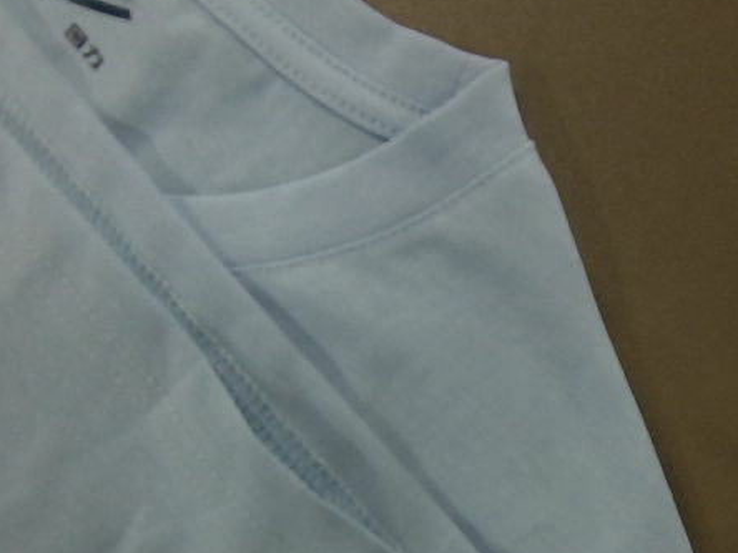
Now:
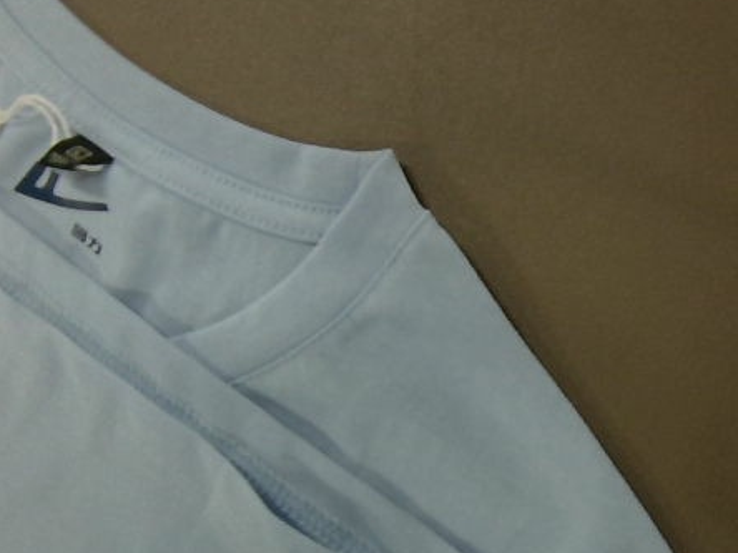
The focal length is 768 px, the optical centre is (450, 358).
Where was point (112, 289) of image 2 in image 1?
[103, 114]
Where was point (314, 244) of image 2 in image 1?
[385, 139]
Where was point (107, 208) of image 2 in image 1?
[128, 16]
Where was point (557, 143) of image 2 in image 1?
[690, 116]
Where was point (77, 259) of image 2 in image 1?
[64, 66]
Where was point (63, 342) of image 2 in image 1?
[15, 160]
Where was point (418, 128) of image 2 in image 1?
[541, 51]
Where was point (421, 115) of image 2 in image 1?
[549, 38]
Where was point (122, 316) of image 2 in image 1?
[108, 150]
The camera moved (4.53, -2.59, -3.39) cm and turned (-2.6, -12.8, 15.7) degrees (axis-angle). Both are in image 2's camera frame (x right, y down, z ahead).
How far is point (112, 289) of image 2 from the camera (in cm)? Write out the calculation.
In image 1: (103, 114)
Lens distortion: small
Corrected for the turn = (103, 114) rotated by (2.6, 12.8, -15.7) degrees = (236, 171)
Disparity in x = 236 - 112 = 124 px
Pixels from centre = 236 - 450 = -214 px
Depth = (focal length × move right - pixels from centre × move ahead) / disparity = (768 × 4.53 - (-214) × (-3.39)) / 124 = (3479.04 - 725.46) / 124 = 2753.58 / 124 = 22.2 cm
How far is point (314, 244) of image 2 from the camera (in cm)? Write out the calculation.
In image 1: (385, 139)
Lens distortion: small
Corrected for the turn = (385, 139) rotated by (2.6, 12.8, -15.7) degrees = (493, 104)
Disparity in x = 493 - 314 = 179 px
Pixels from centre = 493 - 450 = 43 px
Depth = (focal length × move right - pixels from centre × move ahead) / disparity = (768 × 4.53 - 43 × (-3.39)) / 179 = (3479.04 - (-145.77)) / 179 = 3624.81 / 179 = 20.3 cm
